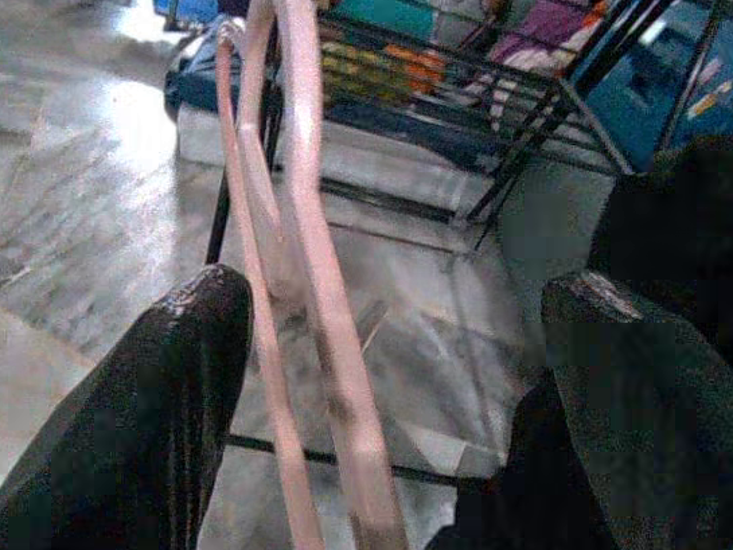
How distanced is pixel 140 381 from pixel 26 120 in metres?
1.53

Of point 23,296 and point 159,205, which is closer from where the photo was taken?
point 23,296

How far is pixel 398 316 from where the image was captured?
1.17m

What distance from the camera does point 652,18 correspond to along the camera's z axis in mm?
849

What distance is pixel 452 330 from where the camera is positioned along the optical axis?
3.904 ft

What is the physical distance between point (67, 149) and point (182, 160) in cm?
26.0

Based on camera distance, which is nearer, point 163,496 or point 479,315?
point 163,496

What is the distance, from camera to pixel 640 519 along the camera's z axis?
2.93 inches

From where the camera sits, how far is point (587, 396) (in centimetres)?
8.7

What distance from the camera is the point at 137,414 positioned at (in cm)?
6.3

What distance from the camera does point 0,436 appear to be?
76.5 cm

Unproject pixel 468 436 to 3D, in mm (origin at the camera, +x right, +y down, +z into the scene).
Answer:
(182, 287, 997)

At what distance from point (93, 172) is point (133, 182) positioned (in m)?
0.09

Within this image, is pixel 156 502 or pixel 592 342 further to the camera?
pixel 592 342

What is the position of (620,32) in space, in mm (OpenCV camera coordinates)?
(418, -399, 894)

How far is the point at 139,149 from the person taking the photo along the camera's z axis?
134.8 centimetres

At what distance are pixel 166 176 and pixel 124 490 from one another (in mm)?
1349
